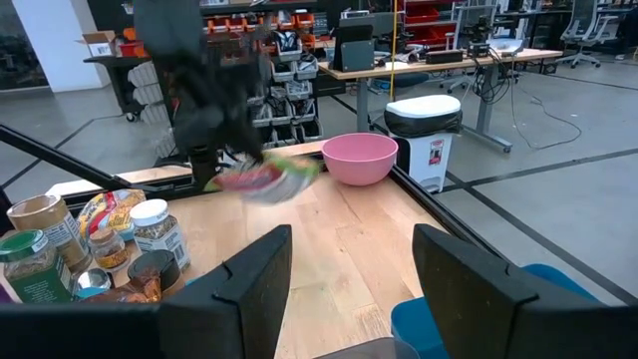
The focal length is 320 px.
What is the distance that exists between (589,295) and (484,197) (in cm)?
199.9

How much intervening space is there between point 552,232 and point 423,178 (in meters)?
0.755

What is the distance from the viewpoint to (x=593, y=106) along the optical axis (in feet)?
11.527

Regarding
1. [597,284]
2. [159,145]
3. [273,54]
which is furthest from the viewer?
[159,145]

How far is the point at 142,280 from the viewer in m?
0.297

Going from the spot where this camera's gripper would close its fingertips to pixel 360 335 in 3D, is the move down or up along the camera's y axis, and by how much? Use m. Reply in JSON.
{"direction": "down", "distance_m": 0.150}

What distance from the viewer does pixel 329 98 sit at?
4326 millimetres

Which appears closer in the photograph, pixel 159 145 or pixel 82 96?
pixel 159 145

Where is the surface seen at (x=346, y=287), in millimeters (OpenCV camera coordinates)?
(33, 136, 413)

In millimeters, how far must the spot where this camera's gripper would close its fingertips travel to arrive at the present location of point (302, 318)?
303

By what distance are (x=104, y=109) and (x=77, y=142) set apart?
3.319 ft

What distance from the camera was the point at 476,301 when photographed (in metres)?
0.070

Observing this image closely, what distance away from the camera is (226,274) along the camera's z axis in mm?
69

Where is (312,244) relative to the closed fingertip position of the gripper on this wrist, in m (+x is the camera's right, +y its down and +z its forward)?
(-0.023, 0.078, 0.384)

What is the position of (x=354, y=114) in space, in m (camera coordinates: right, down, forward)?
(0.378, -0.744, 3.607)

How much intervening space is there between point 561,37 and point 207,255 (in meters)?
6.571

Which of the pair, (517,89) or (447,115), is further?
(517,89)

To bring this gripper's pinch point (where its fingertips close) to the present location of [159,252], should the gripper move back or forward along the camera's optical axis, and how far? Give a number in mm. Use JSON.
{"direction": "forward", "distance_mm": 224}

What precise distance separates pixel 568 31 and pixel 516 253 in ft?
17.062

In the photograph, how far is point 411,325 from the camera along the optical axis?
31.3cm

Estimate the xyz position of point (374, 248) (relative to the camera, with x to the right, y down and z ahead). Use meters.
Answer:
(0.079, 0.100, 0.476)

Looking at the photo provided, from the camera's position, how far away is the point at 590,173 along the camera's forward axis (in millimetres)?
2283

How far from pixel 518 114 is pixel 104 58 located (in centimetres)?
450.0

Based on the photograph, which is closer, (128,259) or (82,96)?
(128,259)

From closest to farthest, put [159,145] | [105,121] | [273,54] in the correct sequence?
1. [273,54]
2. [159,145]
3. [105,121]

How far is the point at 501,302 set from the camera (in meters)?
0.062

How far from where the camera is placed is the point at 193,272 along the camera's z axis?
0.457 metres
